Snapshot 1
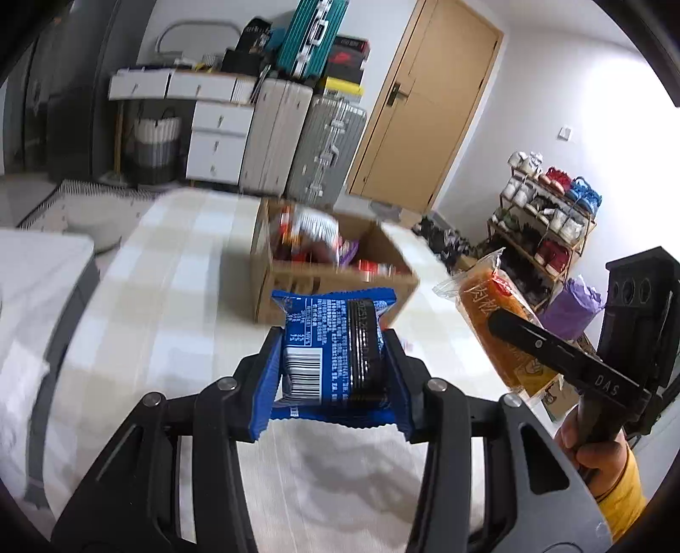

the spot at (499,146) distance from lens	2.3 m
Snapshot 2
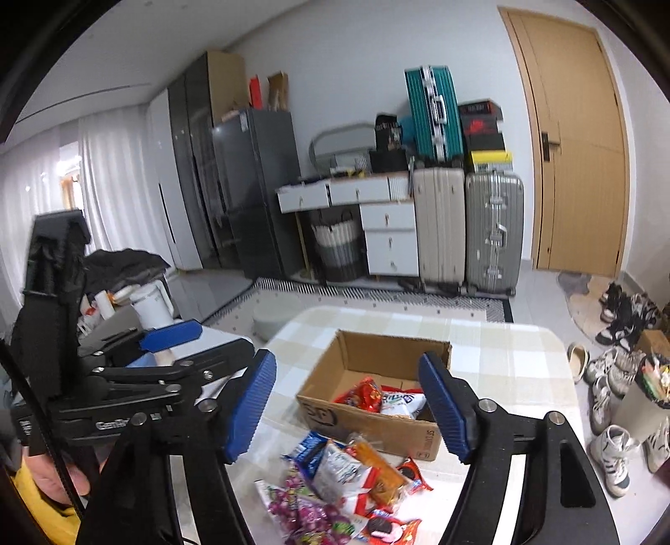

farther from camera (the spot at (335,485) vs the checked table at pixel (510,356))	the checked table at pixel (510,356)
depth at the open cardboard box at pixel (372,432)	0.3 m
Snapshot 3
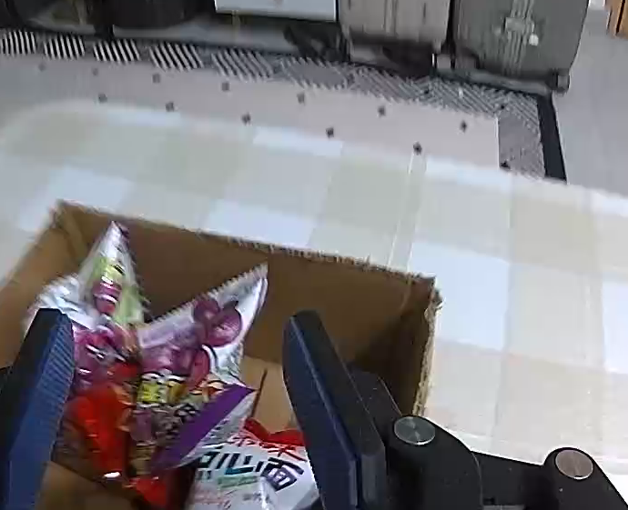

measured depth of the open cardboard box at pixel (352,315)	0.3 m
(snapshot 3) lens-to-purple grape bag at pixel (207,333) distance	0.3 m
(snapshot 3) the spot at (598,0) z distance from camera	1.8 m
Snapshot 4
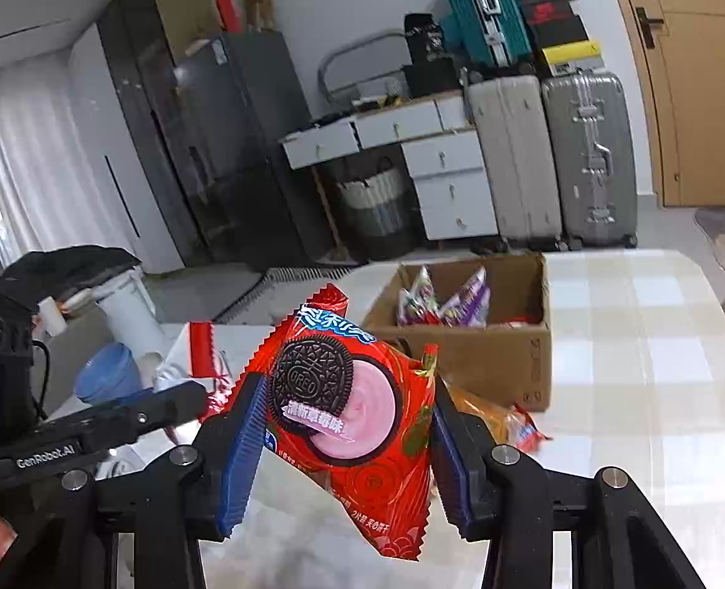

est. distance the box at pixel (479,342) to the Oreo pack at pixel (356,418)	0.3 m
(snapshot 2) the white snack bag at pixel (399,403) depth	0.4 m
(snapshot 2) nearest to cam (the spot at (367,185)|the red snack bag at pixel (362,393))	the red snack bag at pixel (362,393)
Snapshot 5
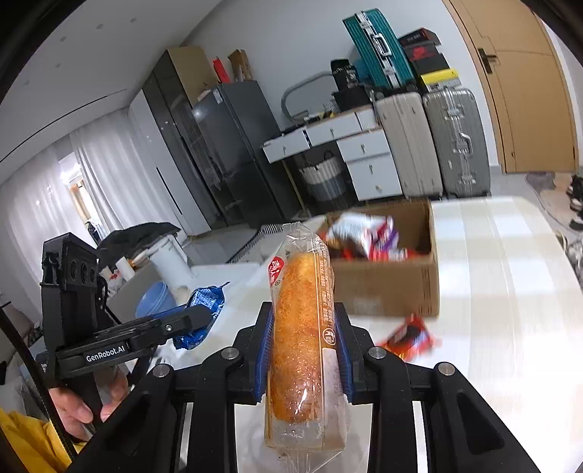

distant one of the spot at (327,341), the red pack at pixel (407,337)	the red pack at pixel (407,337)
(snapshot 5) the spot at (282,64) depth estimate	2.0 m
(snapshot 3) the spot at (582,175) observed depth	1.3 m
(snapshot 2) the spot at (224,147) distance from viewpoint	2.0 m
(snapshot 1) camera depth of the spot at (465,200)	2.8 m
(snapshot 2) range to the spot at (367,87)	1.8 m
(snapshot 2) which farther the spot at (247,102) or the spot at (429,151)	the spot at (247,102)
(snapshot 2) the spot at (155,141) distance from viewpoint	2.4 m
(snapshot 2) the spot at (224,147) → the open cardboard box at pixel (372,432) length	2.6 m
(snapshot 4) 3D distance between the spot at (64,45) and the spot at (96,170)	1.6 m
